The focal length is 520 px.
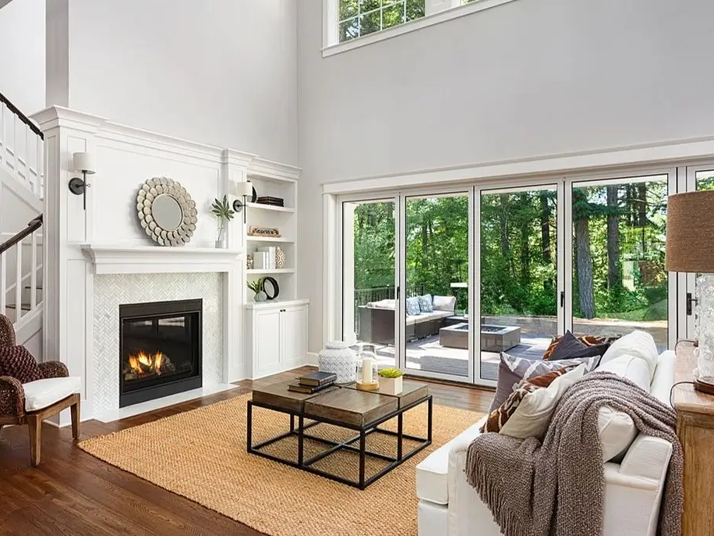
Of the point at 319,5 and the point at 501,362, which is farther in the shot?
the point at 319,5

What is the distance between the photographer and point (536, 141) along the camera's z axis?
511cm

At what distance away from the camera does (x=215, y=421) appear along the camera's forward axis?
4092mm

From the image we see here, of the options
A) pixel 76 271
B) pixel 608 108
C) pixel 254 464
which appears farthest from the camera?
pixel 608 108

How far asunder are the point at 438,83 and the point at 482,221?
1.55 meters

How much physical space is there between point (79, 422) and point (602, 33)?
5531 mm

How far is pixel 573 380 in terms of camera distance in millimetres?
2214

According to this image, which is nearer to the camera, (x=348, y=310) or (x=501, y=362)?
(x=501, y=362)

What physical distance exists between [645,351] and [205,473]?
8.56 ft

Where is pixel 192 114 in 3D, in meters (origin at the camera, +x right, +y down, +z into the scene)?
(-1.70, -1.59, 5.20)

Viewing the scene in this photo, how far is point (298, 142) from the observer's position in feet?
21.8

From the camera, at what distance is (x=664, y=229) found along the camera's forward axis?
4.71m

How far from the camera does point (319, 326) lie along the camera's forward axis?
251 inches

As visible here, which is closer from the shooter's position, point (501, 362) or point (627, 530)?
point (627, 530)

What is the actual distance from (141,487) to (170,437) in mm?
817

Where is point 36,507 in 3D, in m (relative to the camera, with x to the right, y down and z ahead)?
(-1.69, 1.26, 2.58)

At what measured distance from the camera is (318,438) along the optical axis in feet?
12.1

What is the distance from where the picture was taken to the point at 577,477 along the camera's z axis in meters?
1.81

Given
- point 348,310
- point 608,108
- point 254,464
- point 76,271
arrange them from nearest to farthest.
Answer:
point 254,464, point 76,271, point 608,108, point 348,310

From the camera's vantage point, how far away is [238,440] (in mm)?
3681

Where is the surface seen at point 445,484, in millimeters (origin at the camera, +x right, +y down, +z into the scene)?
(350, 868, 2115)

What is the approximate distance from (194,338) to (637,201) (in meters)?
4.34

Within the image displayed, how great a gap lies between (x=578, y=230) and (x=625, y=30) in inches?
69.4
